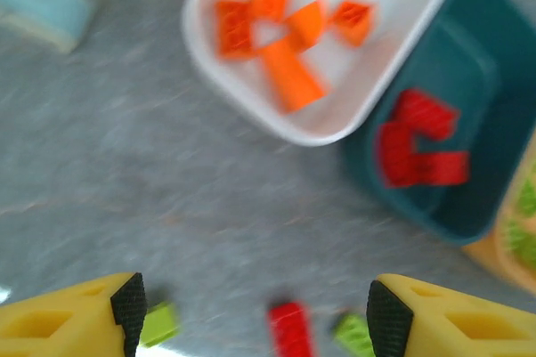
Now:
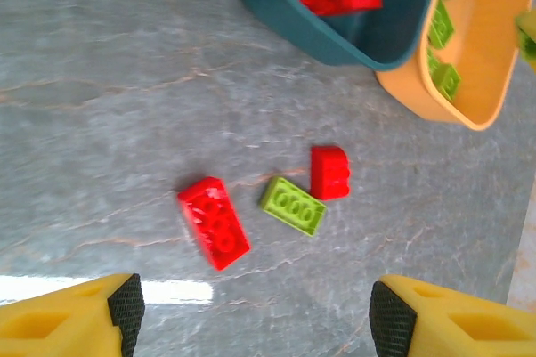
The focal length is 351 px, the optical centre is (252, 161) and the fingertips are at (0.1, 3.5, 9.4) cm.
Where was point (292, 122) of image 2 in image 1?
[369, 267]
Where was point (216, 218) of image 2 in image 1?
[293, 339]
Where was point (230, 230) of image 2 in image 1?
[302, 352]
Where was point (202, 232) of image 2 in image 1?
[279, 347]
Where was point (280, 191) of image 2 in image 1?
[349, 327]
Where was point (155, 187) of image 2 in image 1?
[250, 302]
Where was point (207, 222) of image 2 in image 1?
[284, 340]
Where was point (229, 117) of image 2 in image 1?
[317, 255]
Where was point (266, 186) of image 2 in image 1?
[339, 319]
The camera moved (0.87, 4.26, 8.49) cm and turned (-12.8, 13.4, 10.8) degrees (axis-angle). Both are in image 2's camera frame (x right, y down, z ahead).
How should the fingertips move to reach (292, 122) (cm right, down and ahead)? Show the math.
Same point in image 1: (369, 267)
Lens distortion: small
Corrected for the turn = (369, 267) rotated by (12.8, -13.4, -10.8) degrees = (290, 168)
Parallax in y = 168 - 122 = 46 px
Pixels from centre = 168 - 161 = 7 px
Depth = (focal length · move down - pixels from centre · move ahead) / parallax = (351 · 4.26 - 7 · 8.49) / 46 = (1495.26 - 59.43) / 46 = 1435.83 / 46 = 31.2 cm
Right of the camera = (x - centre x) · depth / focal length = (292 - 252) · 31.2 / 351 = 3.6 cm
Down from the camera = (y - centre y) · depth / focal length = (122 - 161) · 31.2 / 351 = -3.5 cm
From the fingertips = (right, down, depth) - fingertips = (3.6, -3.5, 31.2) - (0.1, 3.5, 9.4) = (3.5, -7.0, 21.8) cm
Between the fingers? no
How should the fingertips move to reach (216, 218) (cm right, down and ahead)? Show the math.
Same point in image 1: (293, 339)
Lens distortion: small, but the shift is too small to rely on once the turn is undone
Depth by eye ≈ 25.6 cm
Right of the camera = (x - centre x) · depth / focal length = (216 - 252) · 25.6 / 351 = -2.6 cm
Down from the camera = (y - centre y) · depth / focal length = (218 - 161) · 25.6 / 351 = 4.2 cm
From the fingertips = (right, down, depth) - fingertips = (-2.6, 4.2, 25.6) - (0.1, 3.5, 9.4) = (-2.7, 0.7, 16.2) cm
Between the fingers? no
